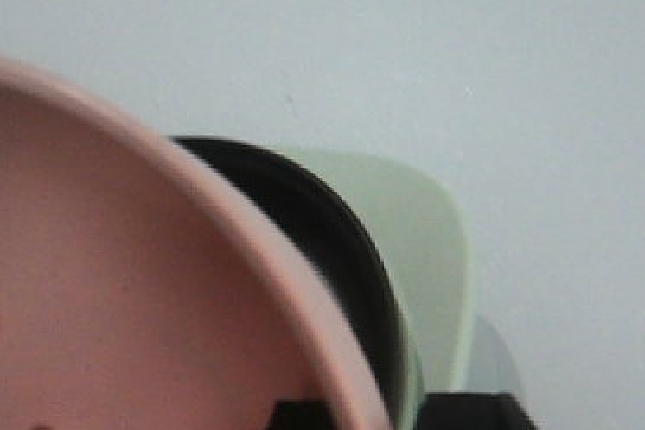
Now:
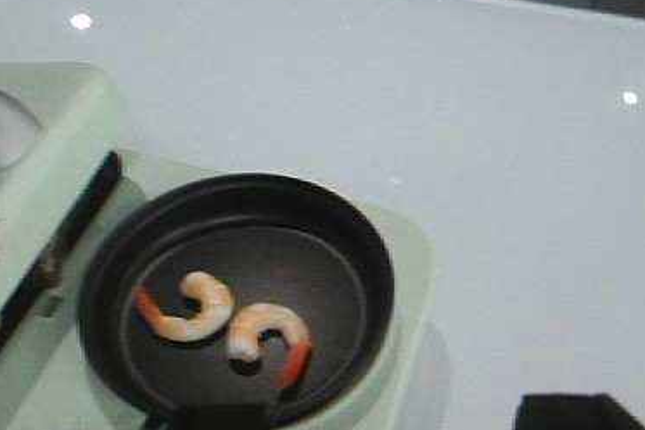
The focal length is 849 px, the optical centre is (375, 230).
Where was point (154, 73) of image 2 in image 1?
out of view
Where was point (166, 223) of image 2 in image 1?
hidden
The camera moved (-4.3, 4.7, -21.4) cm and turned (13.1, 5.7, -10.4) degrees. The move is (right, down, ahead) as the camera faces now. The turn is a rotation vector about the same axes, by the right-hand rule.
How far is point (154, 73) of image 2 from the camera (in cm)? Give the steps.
Same point in image 1: out of view, so can't triangulate
Depth by eye ≈ 69.2 cm
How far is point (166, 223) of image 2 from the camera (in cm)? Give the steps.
Same point in image 1: hidden, so can't triangulate
Depth by eye ≈ 49.0 cm
